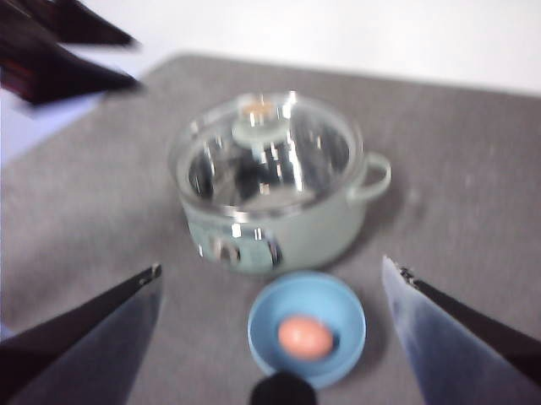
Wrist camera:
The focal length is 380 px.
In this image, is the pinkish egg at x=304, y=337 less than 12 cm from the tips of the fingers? Nope
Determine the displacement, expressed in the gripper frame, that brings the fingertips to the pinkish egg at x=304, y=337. Right: 2.9 cm / down: 20.3 cm / forward: 20.3 cm
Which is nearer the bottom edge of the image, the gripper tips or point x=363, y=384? Point x=363, y=384
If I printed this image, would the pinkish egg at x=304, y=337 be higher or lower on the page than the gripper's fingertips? Lower
